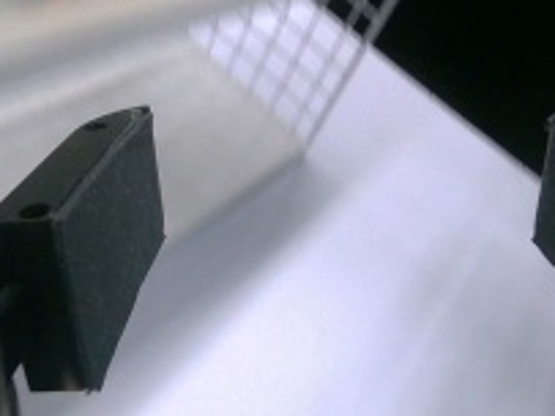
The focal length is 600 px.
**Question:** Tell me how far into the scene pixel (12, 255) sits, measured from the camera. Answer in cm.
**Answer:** 7 centimetres

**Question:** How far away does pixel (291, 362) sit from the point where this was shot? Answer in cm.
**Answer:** 37 centimetres

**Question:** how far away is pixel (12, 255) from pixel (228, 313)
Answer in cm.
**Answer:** 31 centimetres

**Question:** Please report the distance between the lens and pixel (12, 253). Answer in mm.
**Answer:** 74 millimetres

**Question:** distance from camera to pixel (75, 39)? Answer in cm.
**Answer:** 18 centimetres

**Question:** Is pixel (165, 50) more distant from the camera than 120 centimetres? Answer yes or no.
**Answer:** no

